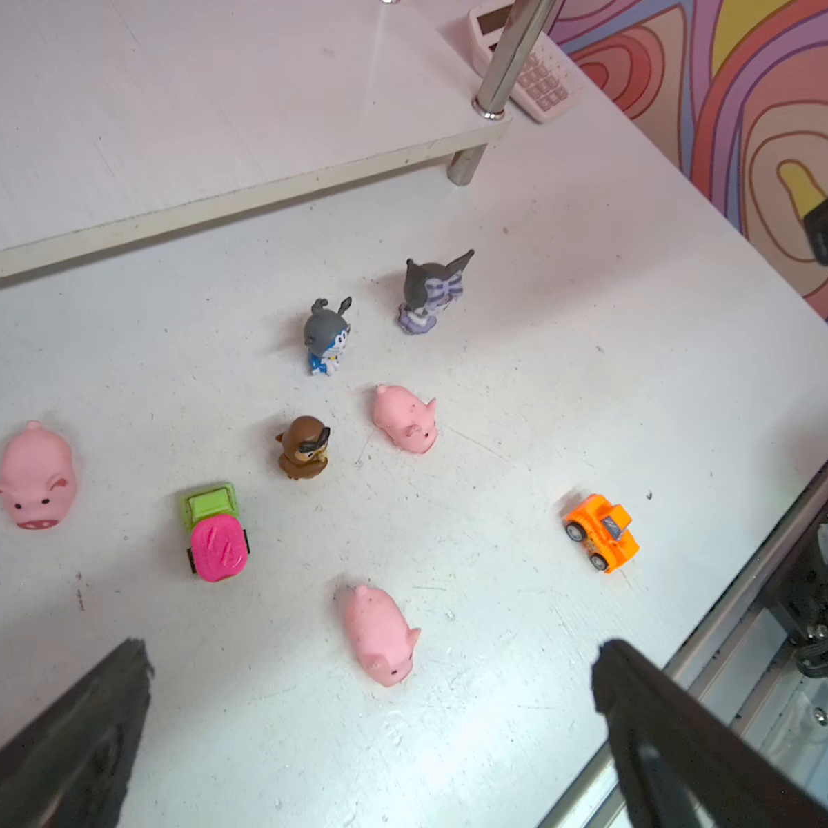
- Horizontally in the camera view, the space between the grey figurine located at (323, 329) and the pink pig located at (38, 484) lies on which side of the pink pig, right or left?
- Right
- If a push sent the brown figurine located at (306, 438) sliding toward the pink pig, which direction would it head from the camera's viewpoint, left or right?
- Left
